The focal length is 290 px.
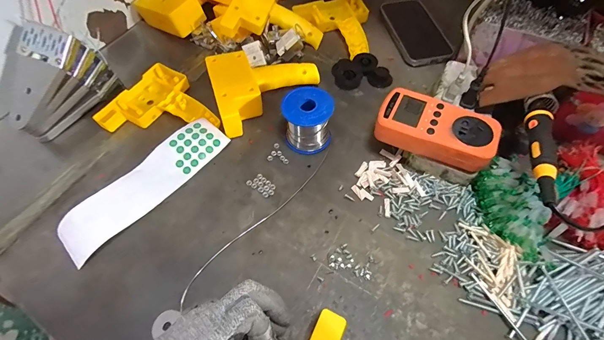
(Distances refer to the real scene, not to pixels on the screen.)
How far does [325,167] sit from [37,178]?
15.33 inches

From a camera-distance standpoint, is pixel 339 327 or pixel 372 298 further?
pixel 372 298

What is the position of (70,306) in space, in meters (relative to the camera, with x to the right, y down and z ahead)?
(-0.241, 0.142, 0.303)

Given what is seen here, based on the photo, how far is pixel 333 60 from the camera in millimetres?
488

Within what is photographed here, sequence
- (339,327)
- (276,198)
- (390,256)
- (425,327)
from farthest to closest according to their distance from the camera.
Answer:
(276,198), (390,256), (425,327), (339,327)

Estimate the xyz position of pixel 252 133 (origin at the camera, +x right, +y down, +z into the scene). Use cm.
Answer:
(-6.9, -5.1, 40.9)

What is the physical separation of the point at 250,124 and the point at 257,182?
9.6 centimetres

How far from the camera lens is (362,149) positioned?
0.386 meters

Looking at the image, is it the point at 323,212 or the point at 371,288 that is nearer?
the point at 371,288

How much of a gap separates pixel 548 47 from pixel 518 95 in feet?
0.248

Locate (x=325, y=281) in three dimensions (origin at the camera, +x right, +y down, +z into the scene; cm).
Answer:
(2.5, 11.6, 30.5)

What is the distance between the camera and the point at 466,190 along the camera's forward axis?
348 mm

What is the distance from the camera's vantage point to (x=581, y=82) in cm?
31.7

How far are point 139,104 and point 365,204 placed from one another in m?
0.360

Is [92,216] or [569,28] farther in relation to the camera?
[569,28]

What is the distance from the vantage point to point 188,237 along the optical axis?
0.333 m

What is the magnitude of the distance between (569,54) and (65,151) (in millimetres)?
655

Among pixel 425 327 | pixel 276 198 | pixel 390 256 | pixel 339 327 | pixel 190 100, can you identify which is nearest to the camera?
pixel 339 327

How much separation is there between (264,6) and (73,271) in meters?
0.443

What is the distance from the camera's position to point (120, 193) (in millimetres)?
357

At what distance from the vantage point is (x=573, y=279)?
29.0 cm

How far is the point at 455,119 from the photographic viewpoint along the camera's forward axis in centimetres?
32.8

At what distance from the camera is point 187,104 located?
0.420 metres
